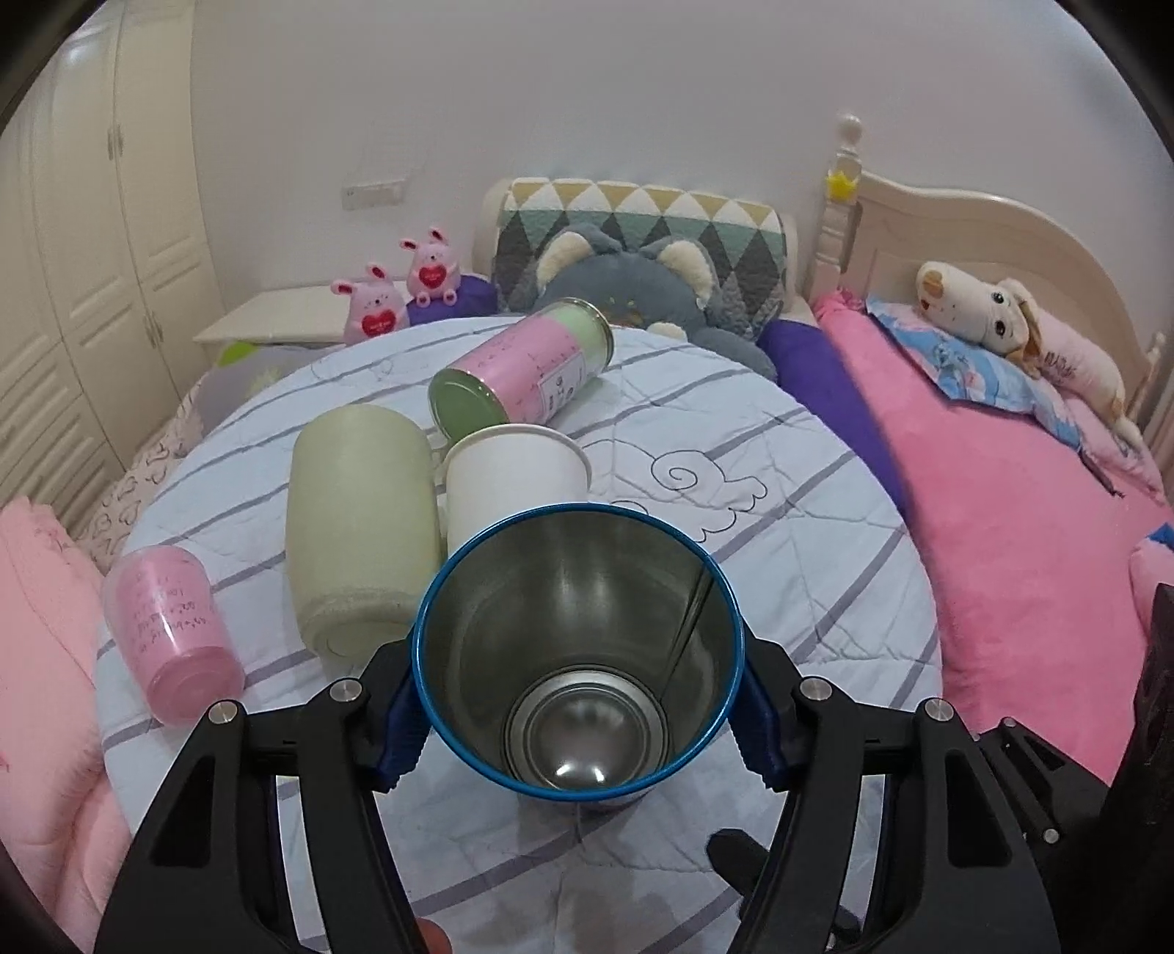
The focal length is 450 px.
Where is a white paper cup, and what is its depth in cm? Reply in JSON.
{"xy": [503, 472], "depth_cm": 18.2}
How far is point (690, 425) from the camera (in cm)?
30.9
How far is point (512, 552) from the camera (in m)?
0.105
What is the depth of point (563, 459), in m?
0.195
